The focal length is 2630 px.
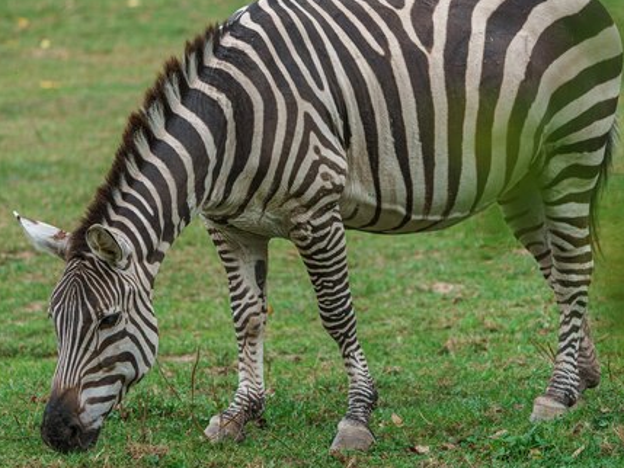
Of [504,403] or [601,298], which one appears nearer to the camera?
[601,298]

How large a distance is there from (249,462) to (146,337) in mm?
826

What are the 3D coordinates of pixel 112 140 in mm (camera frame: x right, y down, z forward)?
(-2056, -968, 27153)

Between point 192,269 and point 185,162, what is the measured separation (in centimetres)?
876

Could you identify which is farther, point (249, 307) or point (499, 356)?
point (499, 356)

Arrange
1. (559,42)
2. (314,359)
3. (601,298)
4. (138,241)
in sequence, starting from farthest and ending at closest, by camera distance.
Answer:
(314,359), (138,241), (559,42), (601,298)

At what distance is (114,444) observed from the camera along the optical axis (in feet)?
40.1

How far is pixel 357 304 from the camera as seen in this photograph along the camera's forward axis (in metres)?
18.3

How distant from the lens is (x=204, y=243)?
21391 mm

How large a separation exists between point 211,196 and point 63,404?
1.37m

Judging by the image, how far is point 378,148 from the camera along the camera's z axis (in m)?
12.3

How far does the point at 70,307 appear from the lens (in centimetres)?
1085

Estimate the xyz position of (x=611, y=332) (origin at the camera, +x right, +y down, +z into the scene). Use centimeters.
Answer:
(39, 13, 347)

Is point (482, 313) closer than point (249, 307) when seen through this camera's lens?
No

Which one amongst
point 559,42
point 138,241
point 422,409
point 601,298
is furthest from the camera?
point 422,409

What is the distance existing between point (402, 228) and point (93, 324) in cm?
249

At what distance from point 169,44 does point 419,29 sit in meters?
22.7

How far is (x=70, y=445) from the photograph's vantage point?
1089cm

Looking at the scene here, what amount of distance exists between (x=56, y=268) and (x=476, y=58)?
867 centimetres

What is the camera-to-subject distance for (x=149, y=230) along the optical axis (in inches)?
446

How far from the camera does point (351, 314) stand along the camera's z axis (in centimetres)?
1264

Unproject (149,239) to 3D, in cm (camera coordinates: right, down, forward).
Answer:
(-70, 2, 1135)

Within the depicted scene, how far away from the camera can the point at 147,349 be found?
11.3m
